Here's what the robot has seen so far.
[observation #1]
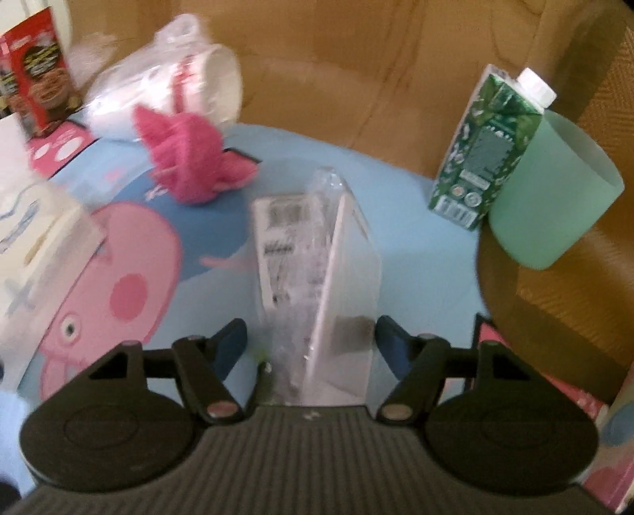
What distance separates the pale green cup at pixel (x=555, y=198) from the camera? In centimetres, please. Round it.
15

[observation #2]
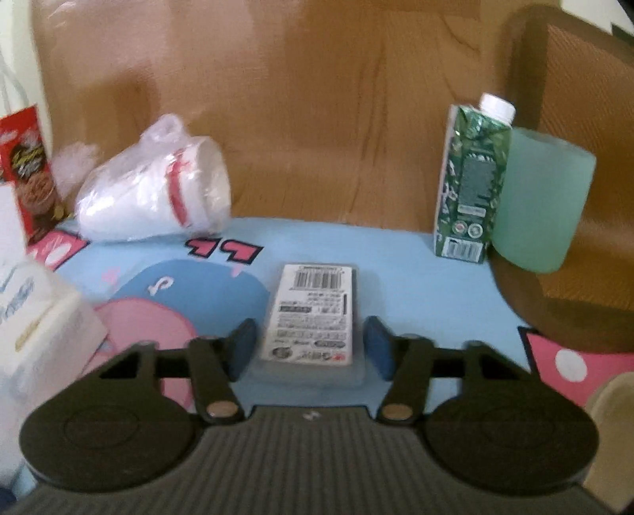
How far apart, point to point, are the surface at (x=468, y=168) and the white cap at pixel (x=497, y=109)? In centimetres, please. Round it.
5

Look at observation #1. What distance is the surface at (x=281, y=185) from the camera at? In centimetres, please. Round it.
22

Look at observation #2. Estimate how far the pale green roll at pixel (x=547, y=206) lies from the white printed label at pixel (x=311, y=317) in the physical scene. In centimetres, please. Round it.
19

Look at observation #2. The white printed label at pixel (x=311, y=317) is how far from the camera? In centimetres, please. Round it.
16

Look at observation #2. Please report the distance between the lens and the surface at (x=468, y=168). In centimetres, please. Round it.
18

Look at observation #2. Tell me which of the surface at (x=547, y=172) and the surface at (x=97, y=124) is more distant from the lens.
surface at (x=97, y=124)

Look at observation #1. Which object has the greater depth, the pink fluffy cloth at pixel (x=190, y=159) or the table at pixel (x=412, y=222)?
table

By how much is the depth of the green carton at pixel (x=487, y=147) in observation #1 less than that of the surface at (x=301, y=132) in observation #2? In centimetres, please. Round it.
11

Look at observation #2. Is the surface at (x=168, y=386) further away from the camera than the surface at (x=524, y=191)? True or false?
false

